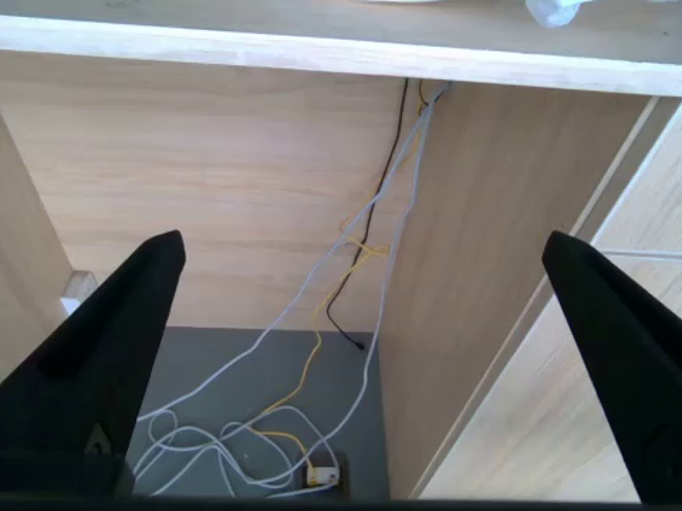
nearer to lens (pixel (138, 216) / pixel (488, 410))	pixel (488, 410)
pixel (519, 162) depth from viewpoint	503 mm
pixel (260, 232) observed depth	1025 mm
